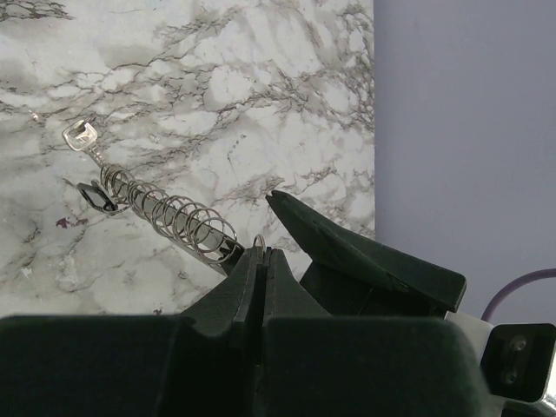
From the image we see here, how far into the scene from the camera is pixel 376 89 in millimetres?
707

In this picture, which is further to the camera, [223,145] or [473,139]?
[473,139]

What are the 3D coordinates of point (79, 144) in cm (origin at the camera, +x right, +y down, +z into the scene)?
(-17.4, -5.9, 29.1)

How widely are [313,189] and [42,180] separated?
378mm

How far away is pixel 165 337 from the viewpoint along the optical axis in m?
0.03

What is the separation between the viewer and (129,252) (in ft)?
1.10

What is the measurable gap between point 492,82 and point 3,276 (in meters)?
0.72

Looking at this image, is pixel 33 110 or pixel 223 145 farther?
pixel 223 145

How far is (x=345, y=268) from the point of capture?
0.712 feet

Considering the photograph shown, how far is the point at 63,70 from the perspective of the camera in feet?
0.91

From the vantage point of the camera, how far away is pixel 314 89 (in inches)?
21.15

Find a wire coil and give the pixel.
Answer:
(166, 214)

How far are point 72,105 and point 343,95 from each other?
0.44m

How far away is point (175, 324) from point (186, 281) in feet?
1.22

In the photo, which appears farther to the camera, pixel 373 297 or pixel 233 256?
pixel 373 297

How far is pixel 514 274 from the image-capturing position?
621 millimetres

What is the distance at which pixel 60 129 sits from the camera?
0.918ft

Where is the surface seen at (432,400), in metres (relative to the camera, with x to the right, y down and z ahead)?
(0.013, 0.016, 0.029)
